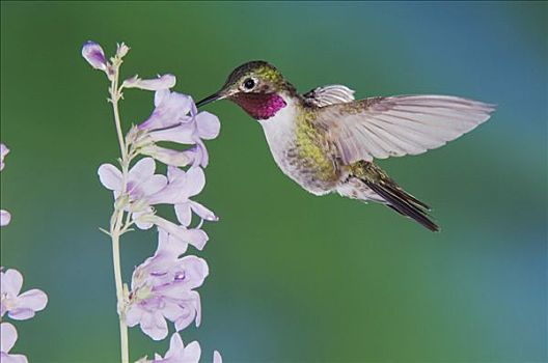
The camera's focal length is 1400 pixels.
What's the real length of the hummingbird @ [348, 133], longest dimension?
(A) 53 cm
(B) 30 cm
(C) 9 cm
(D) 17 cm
(C) 9 cm
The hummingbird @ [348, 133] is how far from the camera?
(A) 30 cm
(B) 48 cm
(B) 48 cm
